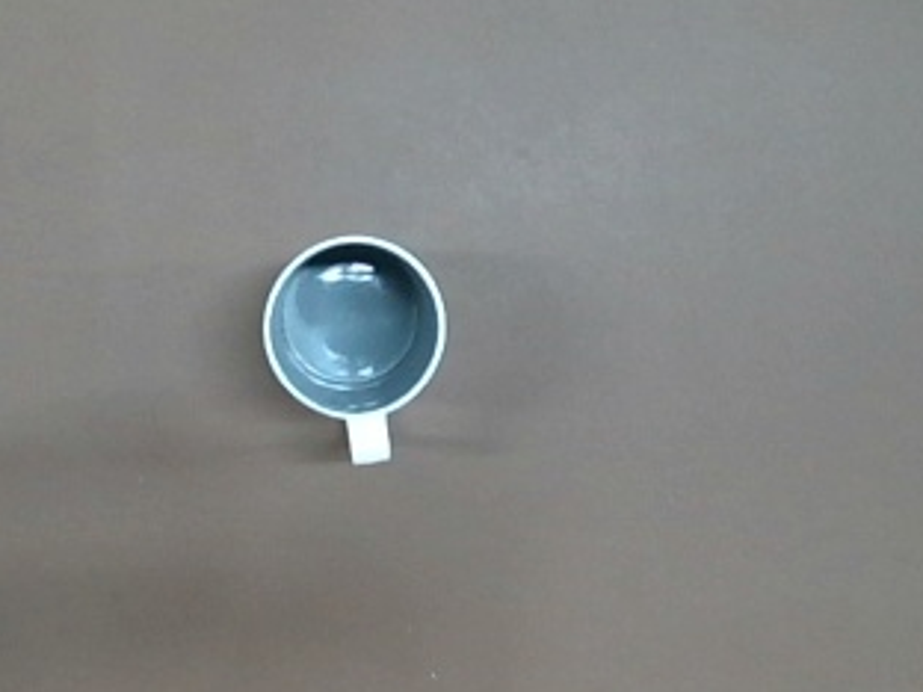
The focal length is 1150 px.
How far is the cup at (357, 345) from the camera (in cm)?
60.1
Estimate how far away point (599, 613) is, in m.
0.627
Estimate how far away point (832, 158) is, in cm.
59.4
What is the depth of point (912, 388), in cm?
61.0
